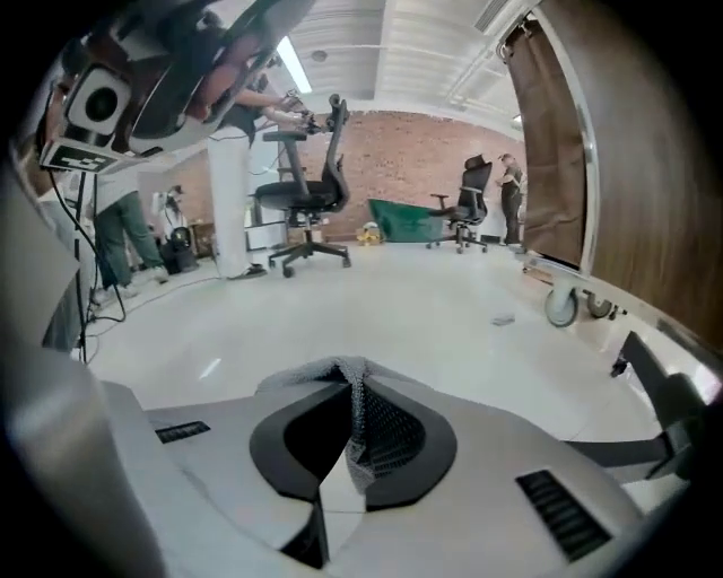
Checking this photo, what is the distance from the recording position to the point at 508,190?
240.6 centimetres

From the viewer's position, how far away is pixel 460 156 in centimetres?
275.2

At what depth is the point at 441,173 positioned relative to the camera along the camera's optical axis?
9.543 feet

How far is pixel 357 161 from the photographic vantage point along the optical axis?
2.828m

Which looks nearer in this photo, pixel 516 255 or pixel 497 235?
pixel 516 255

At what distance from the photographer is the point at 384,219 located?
9.016 feet

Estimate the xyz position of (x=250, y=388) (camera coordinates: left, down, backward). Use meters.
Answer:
(0.222, 0.202, -0.275)

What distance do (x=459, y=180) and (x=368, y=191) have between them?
6.336ft

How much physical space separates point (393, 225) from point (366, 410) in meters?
2.968

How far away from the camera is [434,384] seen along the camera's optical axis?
0.279 metres

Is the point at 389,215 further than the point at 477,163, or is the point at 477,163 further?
the point at 389,215

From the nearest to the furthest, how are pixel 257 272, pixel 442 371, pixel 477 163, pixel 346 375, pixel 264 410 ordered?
1. pixel 264 410
2. pixel 346 375
3. pixel 442 371
4. pixel 257 272
5. pixel 477 163

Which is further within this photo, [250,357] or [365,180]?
[365,180]

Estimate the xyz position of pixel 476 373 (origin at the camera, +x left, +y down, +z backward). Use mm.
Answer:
(-233, 175, -288)

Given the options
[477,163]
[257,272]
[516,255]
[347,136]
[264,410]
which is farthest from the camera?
[347,136]

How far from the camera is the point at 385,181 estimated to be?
9.707 feet

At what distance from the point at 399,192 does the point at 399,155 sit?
2.550 ft

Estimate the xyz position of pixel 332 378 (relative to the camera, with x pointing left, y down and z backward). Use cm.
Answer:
(1.8, 5.6, -9.7)

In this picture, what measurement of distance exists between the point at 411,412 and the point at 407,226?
304.4cm

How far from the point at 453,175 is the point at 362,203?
6.657 feet

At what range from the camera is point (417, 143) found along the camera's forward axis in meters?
2.740

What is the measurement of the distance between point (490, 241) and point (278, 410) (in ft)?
13.884

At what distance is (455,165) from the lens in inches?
111.24
